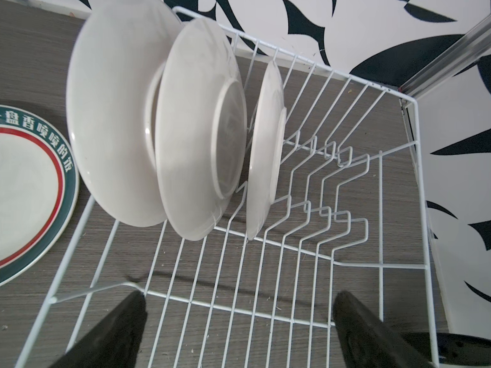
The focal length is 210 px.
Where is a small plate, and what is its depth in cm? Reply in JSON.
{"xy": [15, 182], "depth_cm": 25.3}
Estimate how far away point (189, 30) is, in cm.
15.2
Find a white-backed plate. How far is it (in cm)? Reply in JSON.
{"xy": [129, 32], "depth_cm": 14.9}
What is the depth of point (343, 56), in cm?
43.9
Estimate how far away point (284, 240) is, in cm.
30.3
